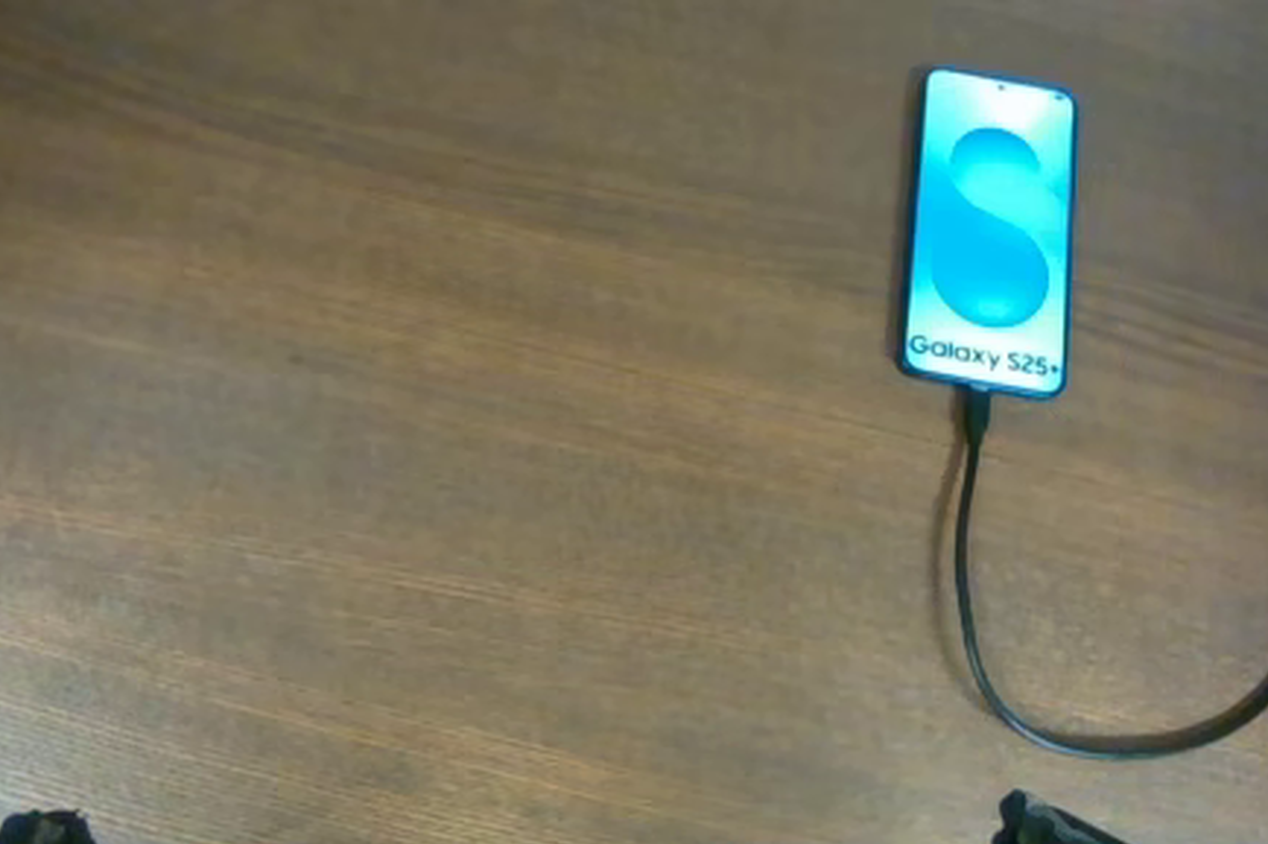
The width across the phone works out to 7.4 centimeters.
